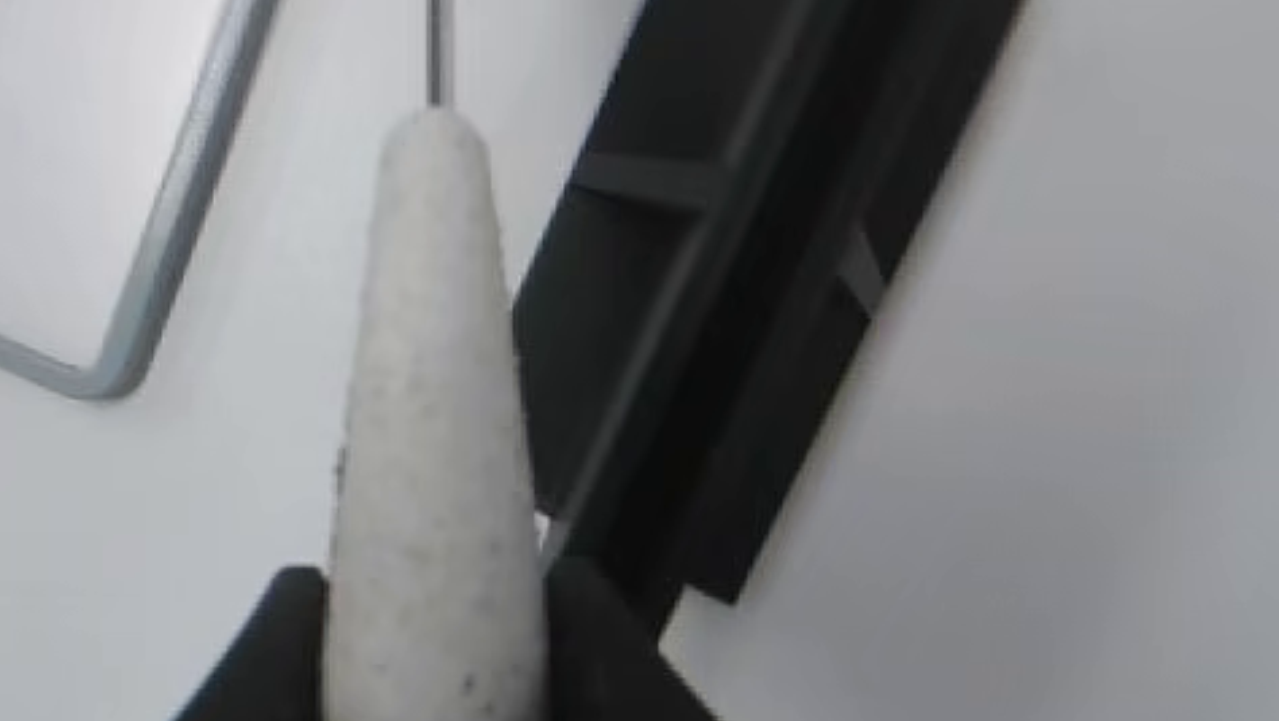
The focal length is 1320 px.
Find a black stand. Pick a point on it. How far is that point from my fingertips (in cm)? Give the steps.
Where the fingertips would meet: pixel (441, 676), depth ≈ 12.1 cm
Black stand: pixel (821, 31), depth ≈ 19.0 cm
Forward = object depth − fingertip depth = 19.0 − 12.1 = 6.9 cm
Right of the fingertips ≈ 5.4 cm
Down from the fingertips ≈ -7.8 cm
Straight-line distance = √(forward² + right² + down²) = √(6.9² + 5.4² + (-7.8)²) = 11.7 cm
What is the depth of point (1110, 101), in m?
0.300
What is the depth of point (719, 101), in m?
0.301
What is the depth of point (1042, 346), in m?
0.309
